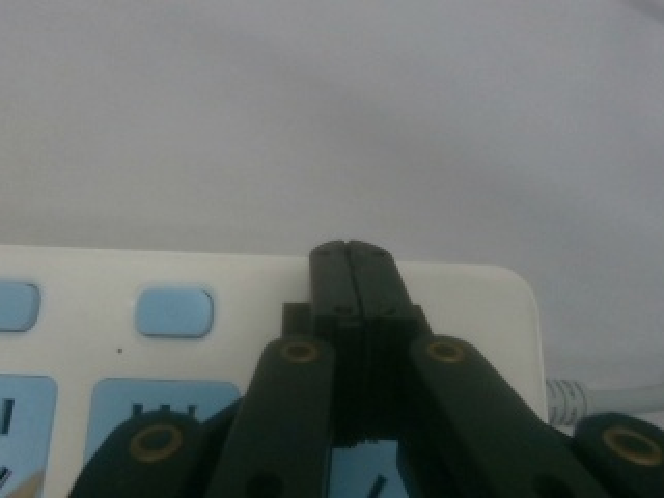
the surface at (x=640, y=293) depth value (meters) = 0.158
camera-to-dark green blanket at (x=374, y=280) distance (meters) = no dark green blanket visible
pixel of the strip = (x=71, y=272)
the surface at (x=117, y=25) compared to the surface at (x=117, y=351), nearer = surface at (x=117, y=351)
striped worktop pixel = not in frame
